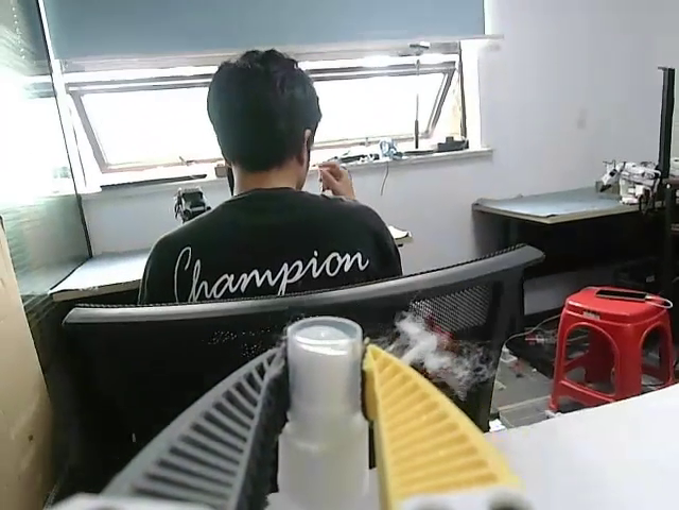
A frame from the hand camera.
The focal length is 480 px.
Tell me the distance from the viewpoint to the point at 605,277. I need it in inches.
~88.0 in

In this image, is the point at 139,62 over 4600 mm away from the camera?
No

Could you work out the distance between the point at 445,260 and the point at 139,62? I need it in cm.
~156.4 cm

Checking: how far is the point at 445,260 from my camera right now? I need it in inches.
~90.7 in

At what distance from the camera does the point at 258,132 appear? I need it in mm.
~751 mm

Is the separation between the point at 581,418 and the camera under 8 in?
No

